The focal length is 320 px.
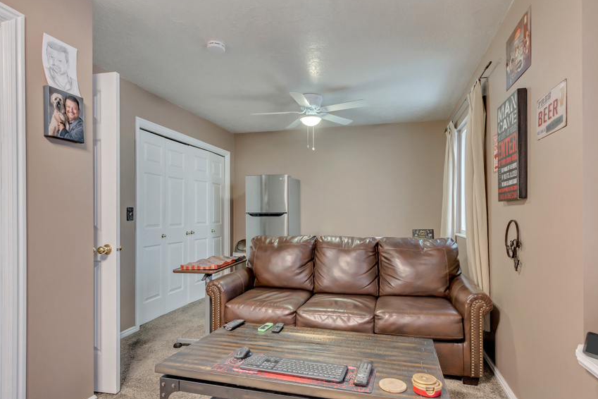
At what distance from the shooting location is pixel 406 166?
15.4ft

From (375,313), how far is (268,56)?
2.23 metres

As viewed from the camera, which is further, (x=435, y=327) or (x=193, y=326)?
(x=193, y=326)

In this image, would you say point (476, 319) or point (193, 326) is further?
point (193, 326)

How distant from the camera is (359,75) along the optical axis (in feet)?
10.2

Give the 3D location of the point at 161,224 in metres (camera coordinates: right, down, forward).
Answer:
(-1.59, 0.30, 3.83)

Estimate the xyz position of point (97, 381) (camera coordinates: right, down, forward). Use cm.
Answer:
(-133, 120, 215)

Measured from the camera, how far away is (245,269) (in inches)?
124

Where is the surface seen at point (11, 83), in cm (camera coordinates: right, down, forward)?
(-138, -56, 164)

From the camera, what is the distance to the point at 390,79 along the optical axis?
126 inches

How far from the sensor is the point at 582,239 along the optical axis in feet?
3.93

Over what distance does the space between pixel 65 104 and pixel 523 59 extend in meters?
2.60

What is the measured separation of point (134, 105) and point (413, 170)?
365 cm

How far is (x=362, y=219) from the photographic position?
4.88m

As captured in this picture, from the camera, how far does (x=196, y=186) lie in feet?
14.7

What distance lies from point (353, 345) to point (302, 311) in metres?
0.79

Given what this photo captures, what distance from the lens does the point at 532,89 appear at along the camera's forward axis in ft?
5.57

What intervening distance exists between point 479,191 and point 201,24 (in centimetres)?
236

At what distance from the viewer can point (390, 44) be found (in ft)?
8.30

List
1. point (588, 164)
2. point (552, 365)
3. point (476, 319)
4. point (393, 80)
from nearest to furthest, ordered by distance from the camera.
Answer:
point (588, 164)
point (552, 365)
point (476, 319)
point (393, 80)

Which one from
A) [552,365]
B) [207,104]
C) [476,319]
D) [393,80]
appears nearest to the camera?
[552,365]

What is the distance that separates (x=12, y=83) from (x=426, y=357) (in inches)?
93.9

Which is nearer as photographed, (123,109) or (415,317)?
(415,317)
